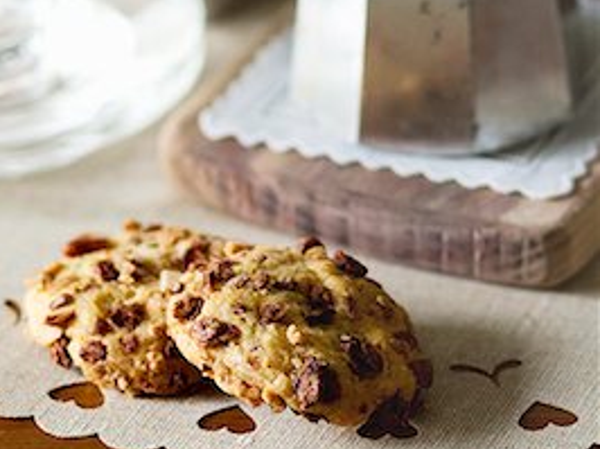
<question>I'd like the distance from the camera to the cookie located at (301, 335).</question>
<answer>81 centimetres</answer>
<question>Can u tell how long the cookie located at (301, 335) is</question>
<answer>7 centimetres</answer>
